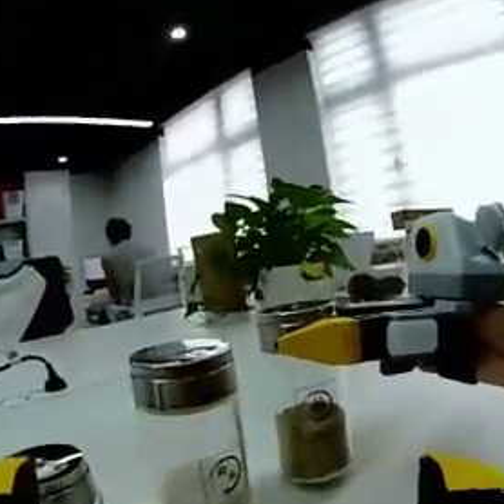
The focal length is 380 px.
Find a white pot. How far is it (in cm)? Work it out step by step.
Position in the image: (285, 285)
Endpoints: (261, 288), (329, 279)
Span in pixels = √((329 - 261)² + (288 - 279)²) = 69 px
True span ≈ 17.9 cm
Depth = focal length · true span / span in pixels = 380 · 17.9 / 69 = 98.6 cm
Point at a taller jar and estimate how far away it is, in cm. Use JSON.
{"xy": [180, 379], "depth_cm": 17.1}
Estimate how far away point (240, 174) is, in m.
3.424
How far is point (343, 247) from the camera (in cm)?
145.2
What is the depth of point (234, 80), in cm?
325.7
